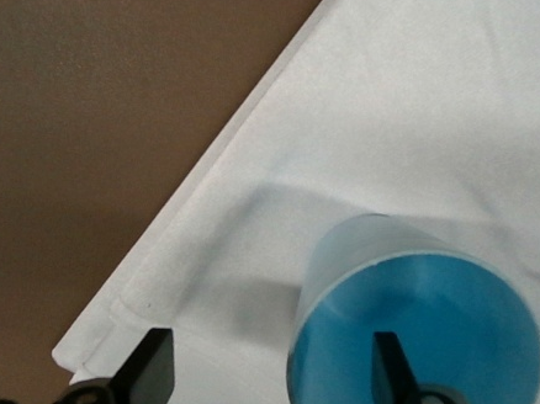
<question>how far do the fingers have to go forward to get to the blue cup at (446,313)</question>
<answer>About 3.4 centimeters</answer>
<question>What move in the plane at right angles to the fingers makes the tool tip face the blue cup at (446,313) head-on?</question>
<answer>Right 7.0 centimeters; up 0.6 centimeters</answer>
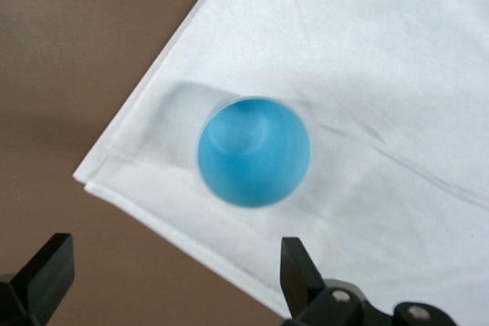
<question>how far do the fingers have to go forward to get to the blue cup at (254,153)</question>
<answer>About 14.9 centimeters</answer>
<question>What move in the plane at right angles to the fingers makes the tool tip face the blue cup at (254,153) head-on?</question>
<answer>Right 5.7 centimeters; up 1.9 centimeters</answer>
